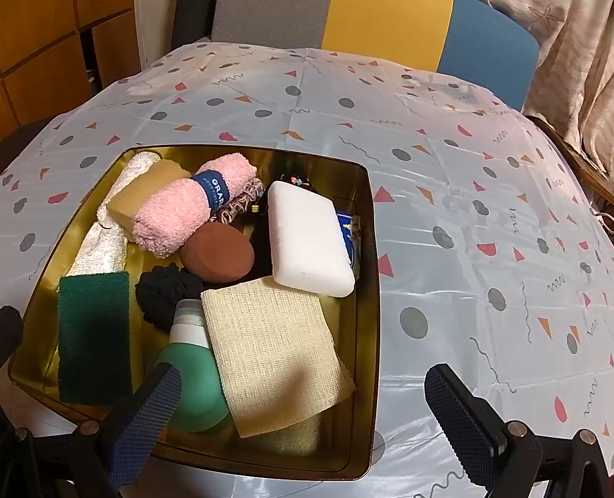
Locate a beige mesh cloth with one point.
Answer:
(274, 351)

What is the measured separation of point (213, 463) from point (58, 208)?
36.5 centimetres

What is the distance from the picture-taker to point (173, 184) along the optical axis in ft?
0.646

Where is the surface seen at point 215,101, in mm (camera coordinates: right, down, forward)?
(-158, -265, 454)

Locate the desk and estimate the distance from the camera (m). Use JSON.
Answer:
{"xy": [472, 213], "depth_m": 0.368}

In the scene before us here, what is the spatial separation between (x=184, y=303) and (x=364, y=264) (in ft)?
0.475

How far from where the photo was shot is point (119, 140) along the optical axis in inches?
14.58

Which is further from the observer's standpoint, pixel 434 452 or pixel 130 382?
pixel 434 452

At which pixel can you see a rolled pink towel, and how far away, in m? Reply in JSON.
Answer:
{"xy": [191, 211], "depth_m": 0.197}

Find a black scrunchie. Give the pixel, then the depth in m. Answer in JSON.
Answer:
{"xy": [165, 292], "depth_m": 0.198}

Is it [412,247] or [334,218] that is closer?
[334,218]

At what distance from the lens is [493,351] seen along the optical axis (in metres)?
0.244

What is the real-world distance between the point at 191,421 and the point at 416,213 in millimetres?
317

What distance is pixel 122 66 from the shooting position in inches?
36.45

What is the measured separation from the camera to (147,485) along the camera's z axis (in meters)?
0.138

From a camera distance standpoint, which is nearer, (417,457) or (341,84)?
(417,457)

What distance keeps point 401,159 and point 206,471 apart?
0.440 metres

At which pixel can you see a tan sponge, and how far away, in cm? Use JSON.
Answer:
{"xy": [141, 192], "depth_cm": 22.3}

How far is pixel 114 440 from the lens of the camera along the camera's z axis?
0.053 m

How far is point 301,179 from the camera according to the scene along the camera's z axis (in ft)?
1.001

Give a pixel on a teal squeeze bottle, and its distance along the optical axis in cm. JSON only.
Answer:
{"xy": [191, 370], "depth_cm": 16.7}

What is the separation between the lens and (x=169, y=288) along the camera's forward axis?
20.1 cm

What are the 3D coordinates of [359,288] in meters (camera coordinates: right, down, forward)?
(0.044, 0.032, 0.242)
